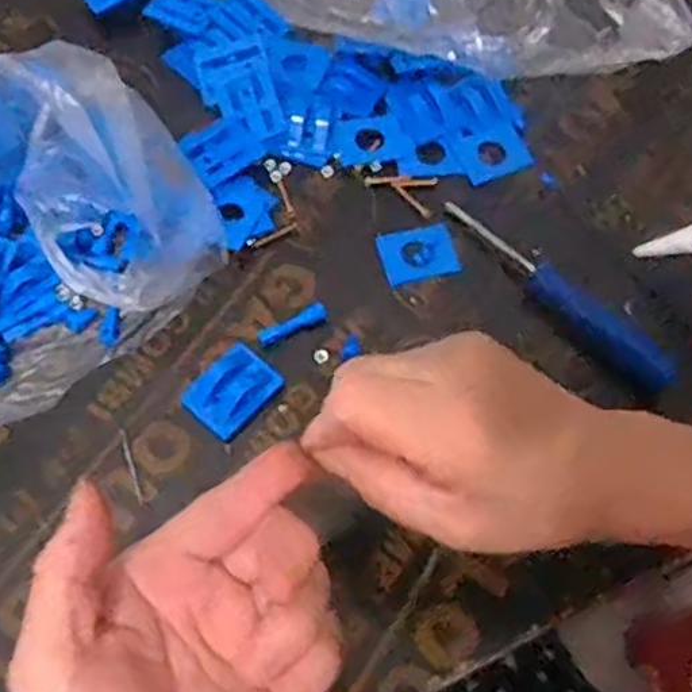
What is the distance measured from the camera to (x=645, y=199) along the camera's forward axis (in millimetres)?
489

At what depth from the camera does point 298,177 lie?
0.49m

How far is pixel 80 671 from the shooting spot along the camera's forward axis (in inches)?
9.74

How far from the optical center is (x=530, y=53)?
20.75 inches

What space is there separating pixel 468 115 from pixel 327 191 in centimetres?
10.1

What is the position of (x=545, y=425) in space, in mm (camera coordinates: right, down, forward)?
(73, 29, 307)

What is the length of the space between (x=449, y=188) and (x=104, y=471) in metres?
0.25

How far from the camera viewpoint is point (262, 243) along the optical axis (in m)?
0.47

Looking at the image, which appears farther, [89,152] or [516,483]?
[89,152]

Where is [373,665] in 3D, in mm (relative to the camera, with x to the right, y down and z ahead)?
(12, 142, 370)

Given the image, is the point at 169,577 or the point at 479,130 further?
the point at 479,130

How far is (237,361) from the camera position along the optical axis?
1.414 ft

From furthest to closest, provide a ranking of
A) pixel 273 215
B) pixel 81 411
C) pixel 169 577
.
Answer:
pixel 273 215 → pixel 81 411 → pixel 169 577

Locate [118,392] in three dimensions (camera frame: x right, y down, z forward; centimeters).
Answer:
(-11.8, 2.4, 43.2)

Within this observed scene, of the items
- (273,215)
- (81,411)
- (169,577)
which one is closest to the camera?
(169,577)

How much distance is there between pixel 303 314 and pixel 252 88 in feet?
0.50

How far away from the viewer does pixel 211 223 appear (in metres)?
0.46

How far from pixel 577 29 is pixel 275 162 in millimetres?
214

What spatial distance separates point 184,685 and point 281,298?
0.23 metres

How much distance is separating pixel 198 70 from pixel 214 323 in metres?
0.17

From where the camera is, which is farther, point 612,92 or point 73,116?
point 612,92

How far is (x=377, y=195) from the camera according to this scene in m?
0.49

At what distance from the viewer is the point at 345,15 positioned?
1.816 ft
